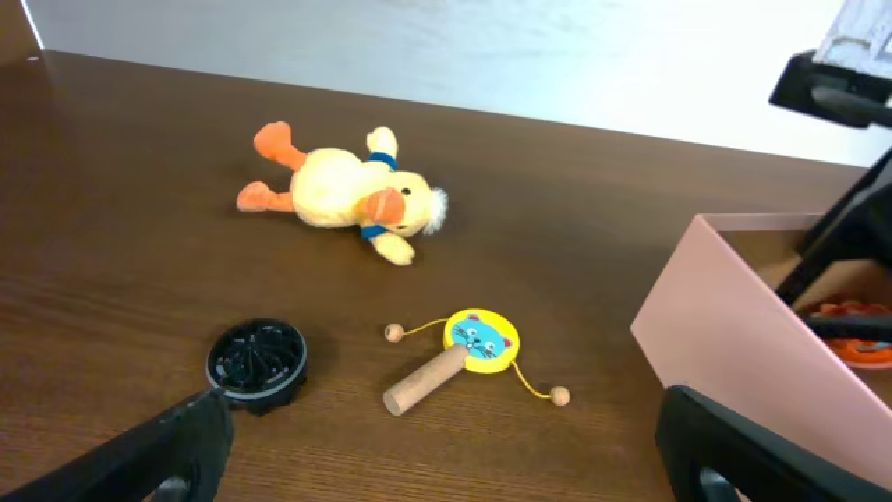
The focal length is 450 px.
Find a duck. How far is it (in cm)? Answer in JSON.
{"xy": [342, 188], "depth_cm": 33.6}
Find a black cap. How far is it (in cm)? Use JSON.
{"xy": [258, 361], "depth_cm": 24.2}
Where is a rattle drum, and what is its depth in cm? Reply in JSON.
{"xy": [467, 353], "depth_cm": 27.8}
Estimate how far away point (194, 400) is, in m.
0.085
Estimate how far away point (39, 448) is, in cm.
21.6
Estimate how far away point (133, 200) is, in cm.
36.9
